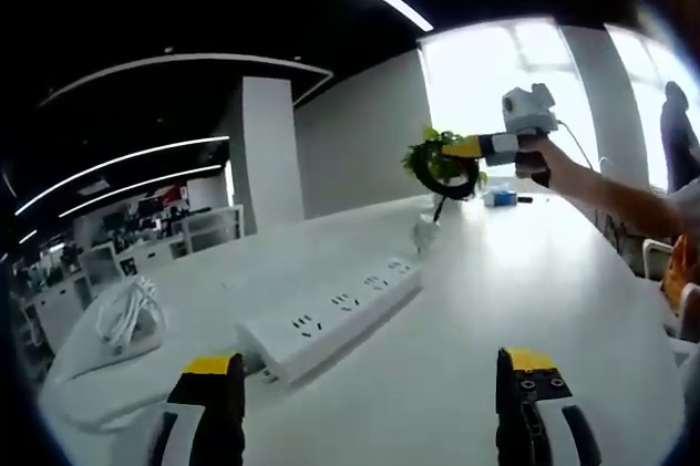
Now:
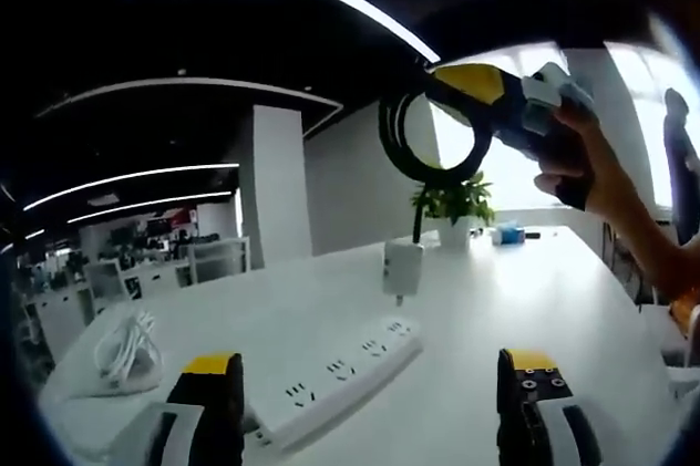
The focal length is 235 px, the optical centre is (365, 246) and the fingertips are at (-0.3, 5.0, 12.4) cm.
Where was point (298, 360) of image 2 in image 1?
[302, 297]
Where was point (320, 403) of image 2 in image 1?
[326, 336]
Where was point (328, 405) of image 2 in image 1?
[334, 337]
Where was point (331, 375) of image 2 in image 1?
[336, 307]
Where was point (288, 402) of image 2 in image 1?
[295, 333]
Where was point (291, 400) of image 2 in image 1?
[298, 331]
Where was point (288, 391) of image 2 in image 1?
[294, 322]
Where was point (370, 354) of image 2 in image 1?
[372, 288]
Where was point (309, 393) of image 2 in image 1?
[316, 323]
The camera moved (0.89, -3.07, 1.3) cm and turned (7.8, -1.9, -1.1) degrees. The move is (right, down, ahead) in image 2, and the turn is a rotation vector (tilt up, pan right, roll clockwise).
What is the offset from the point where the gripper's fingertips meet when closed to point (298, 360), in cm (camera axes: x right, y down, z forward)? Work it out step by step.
Same point in image 1: (302, 297)
Lens distortion: too large to triangulate
Depth ≈ 20.0 cm
Right of the camera ≈ -6.4 cm
Down from the camera ≈ 10.9 cm
From the fingertips = (right, down, depth) − fingertips = (-6.4, 10.9, 20.0) − (-0.3, 5.0, 12.4) = (-6.1, 5.9, 7.6) cm
Between the fingers? no
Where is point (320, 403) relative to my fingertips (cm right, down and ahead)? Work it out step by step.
Same point in image 1: (326, 336)
Lens distortion: too large to triangulate
Depth ≈ 14.7 cm
Right of the camera ≈ -3.4 cm
Down from the camera ≈ 11.9 cm
From the fingertips = (right, down, depth) − fingertips = (-3.4, 11.9, 14.7) − (-0.3, 5.0, 12.4) = (-3.1, 6.9, 2.3) cm
Between the fingers? no
